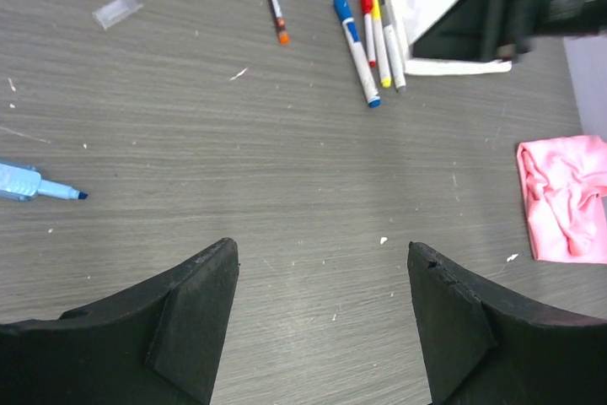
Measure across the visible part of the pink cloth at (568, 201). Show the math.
Real size ≈ 21.1 cm
Opposite edges: (566, 137), (570, 261)
Apparent size = √((570 - 566)² + (261 - 137)²) = 124 px
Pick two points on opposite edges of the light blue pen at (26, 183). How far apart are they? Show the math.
Real size ≈ 2.5 cm
Opposite edges: (23, 199), (30, 166)
Apparent size = √((30 - 23)² + (199 - 166)²) = 34 px
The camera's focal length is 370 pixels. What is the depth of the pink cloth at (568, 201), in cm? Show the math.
Depth = focal length × real size / apparent size = 370 × 21.1 / 124 = 63.0 cm
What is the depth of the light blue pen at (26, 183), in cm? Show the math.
Depth = focal length × real size / apparent size = 370 × 2.5 / 34 = 27.2 cm
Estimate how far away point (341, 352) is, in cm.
37.4
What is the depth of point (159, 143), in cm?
32.7
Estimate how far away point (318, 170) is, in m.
0.40
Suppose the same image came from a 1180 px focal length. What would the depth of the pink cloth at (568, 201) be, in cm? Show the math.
Depth = focal length × real size / apparent size = 1180 × 21.1 / 124 = 200.8 cm
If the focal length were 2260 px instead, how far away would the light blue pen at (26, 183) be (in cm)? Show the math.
Depth = focal length × real size / apparent size = 2260 × 2.5 / 34 = 166.2 cm
